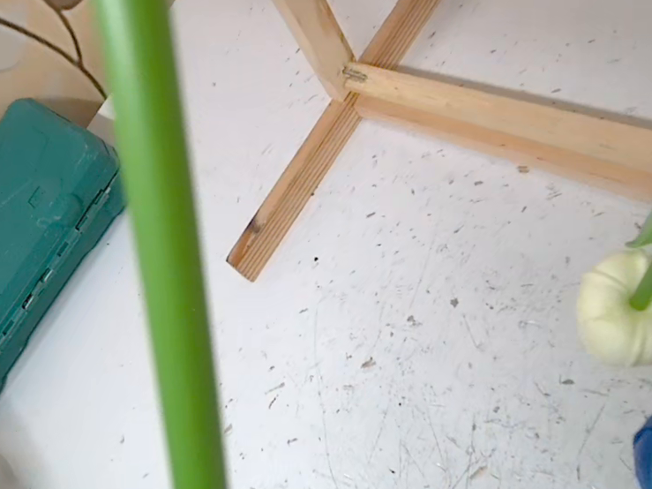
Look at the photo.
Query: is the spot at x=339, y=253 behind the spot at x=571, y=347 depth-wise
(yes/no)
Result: yes
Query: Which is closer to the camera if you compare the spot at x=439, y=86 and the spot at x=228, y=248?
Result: the spot at x=439, y=86
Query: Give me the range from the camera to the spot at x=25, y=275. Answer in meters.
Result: 0.436 metres
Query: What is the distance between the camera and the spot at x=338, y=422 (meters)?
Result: 0.325 metres
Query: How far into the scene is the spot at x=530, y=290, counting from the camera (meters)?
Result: 0.317 metres
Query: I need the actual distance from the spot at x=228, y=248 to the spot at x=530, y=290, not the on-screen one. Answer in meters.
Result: 0.197 metres
